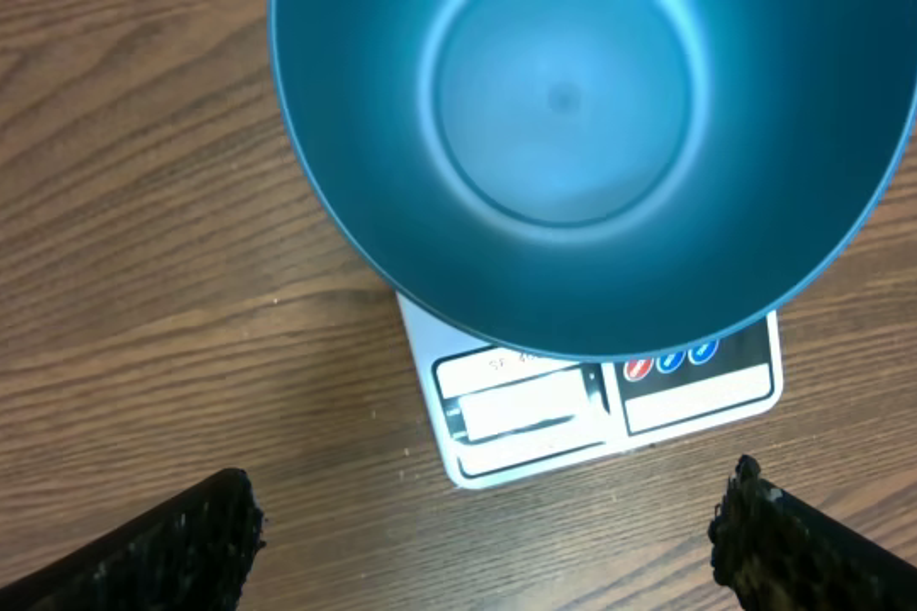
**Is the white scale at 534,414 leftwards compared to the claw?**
no

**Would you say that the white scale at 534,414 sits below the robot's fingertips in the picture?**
no

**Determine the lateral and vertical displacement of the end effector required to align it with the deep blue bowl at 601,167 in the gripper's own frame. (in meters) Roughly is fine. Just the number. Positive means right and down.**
[0.04, -0.03]

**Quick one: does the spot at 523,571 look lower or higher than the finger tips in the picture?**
lower

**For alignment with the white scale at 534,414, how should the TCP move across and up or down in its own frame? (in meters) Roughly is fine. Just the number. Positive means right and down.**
[0.01, 0.07]

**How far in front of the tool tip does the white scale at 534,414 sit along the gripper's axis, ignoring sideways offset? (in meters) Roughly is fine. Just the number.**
0.12

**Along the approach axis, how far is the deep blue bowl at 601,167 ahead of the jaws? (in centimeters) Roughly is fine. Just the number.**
14

